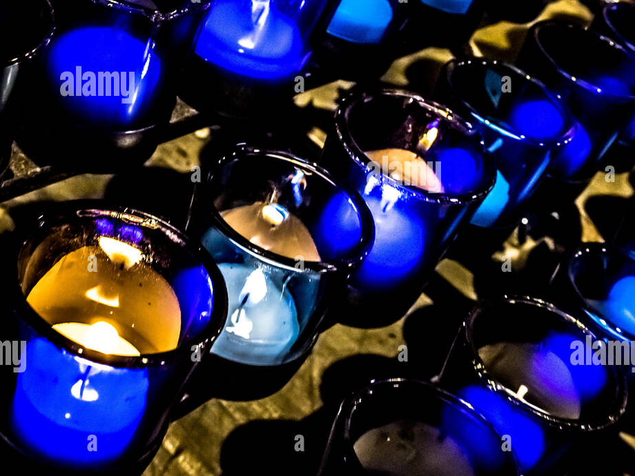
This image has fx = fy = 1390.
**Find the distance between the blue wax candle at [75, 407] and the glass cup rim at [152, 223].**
6.2 cm

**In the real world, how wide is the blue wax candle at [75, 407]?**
3.5 cm

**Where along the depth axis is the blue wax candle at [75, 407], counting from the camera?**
37.4 cm

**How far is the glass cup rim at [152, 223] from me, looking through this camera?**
40.8 cm

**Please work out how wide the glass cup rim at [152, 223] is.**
6.1 cm

